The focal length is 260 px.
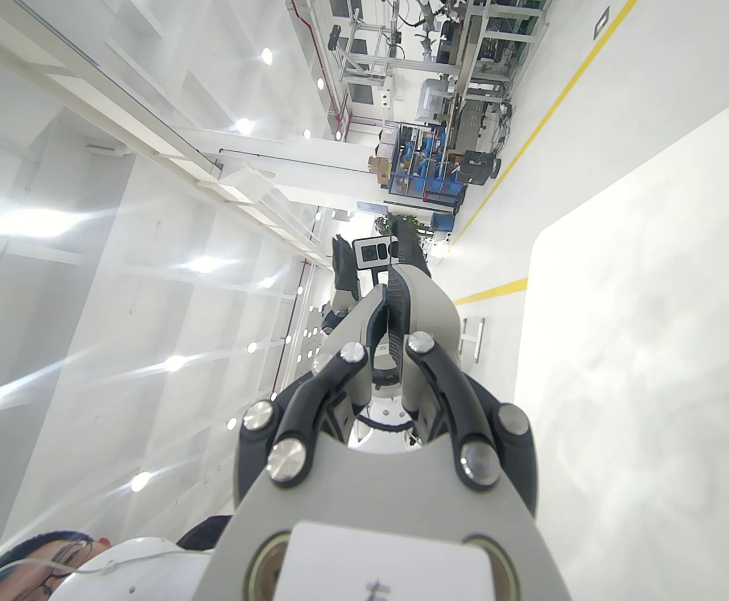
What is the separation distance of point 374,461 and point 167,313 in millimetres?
6206

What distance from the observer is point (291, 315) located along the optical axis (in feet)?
26.35

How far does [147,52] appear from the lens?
3.68 meters

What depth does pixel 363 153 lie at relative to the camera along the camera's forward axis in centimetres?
557.6

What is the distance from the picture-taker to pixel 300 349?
26.226ft

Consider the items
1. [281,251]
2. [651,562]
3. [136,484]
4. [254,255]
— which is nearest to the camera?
[651,562]

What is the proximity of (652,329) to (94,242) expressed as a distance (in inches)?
234.16

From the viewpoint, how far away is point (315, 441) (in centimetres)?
6.6

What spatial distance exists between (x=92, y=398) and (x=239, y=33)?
6.69 meters

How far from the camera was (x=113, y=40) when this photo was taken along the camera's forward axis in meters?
3.32

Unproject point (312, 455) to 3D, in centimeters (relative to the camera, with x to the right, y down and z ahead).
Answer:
(-1.8, 4.3, 6.2)

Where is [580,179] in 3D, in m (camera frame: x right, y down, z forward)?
(1.197, -0.630, 1.569)

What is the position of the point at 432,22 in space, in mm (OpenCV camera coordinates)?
(531, -2990, 2932)

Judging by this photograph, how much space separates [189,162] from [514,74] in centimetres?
539.7

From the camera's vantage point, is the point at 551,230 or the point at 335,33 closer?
the point at 551,230

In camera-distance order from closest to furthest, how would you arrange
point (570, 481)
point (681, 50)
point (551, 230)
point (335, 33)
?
point (570, 481)
point (551, 230)
point (681, 50)
point (335, 33)

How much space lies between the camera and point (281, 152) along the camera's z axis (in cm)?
556.9

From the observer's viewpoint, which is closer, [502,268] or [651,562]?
[651,562]

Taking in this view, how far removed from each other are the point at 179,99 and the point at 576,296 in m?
6.19

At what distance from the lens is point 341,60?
3488 millimetres

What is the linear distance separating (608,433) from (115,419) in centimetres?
628.7

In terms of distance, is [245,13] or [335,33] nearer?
[335,33]

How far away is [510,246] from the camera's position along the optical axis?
2435mm
